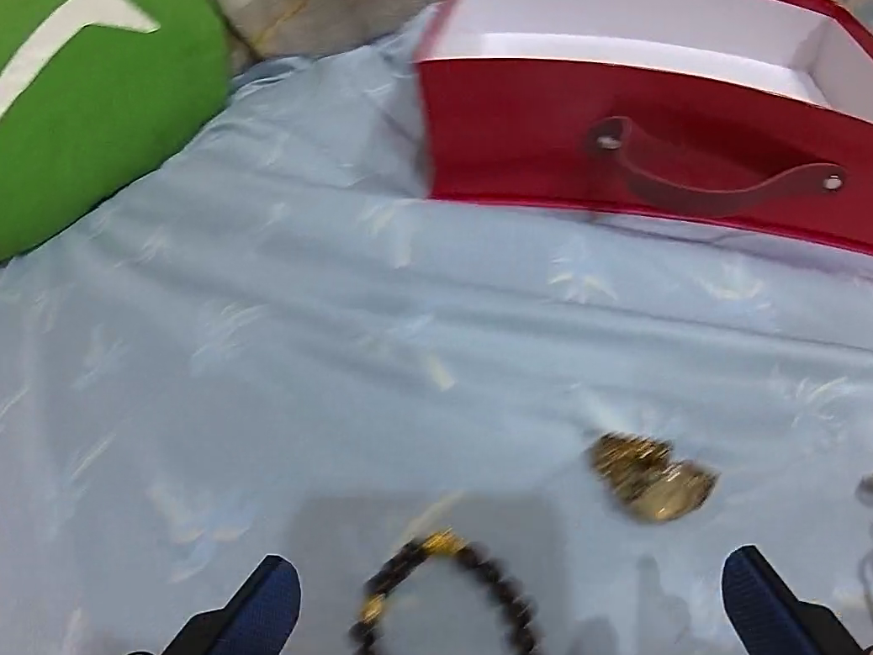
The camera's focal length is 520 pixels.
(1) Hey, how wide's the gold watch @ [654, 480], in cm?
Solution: 2.8
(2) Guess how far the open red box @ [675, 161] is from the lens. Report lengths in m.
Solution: 0.237
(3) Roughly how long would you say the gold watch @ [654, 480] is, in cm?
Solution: 4.3
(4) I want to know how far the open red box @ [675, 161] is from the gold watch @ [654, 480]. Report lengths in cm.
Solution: 17.1
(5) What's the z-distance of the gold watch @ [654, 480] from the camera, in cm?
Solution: 16.5
